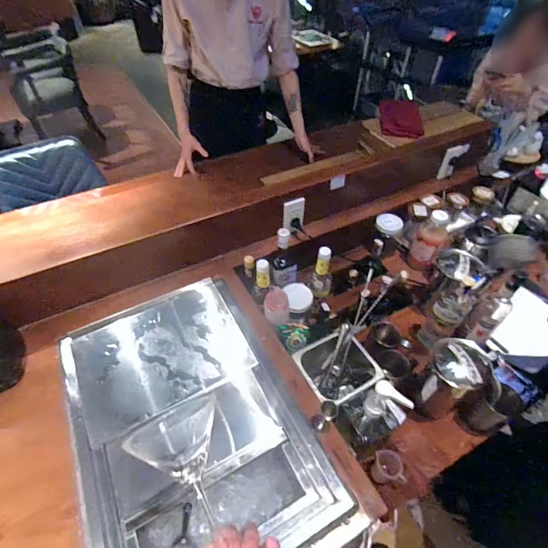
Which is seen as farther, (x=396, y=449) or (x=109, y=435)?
(x=396, y=449)

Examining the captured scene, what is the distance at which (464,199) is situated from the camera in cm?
120.5

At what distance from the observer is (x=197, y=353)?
0.810 m

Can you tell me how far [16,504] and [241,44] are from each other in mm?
1435

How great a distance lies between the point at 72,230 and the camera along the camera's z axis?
33.92 inches

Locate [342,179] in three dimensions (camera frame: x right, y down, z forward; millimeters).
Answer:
(212, -294, 1058)

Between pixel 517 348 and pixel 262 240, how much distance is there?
912 mm

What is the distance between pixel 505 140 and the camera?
1203 mm

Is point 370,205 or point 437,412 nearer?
point 437,412

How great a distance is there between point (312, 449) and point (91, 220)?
789 mm

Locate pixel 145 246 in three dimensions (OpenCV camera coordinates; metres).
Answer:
(-0.347, -0.075, 0.920)

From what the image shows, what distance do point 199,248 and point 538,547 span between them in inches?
56.12

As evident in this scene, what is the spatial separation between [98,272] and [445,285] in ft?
3.057

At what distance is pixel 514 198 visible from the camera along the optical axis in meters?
1.304

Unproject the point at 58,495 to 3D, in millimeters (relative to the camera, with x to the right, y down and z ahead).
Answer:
(-399, 410, 629)

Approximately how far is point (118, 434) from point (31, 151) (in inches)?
45.49

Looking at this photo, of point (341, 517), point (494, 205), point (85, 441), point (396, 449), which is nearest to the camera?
point (341, 517)

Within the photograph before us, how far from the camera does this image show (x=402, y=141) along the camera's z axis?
1.224 m

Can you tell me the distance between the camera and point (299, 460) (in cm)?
68.4

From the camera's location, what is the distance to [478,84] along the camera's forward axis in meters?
1.432

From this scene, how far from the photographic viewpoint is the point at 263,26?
1.219 m

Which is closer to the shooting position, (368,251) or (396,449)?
(396,449)

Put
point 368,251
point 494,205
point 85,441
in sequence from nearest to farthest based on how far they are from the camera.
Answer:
point 85,441 → point 368,251 → point 494,205
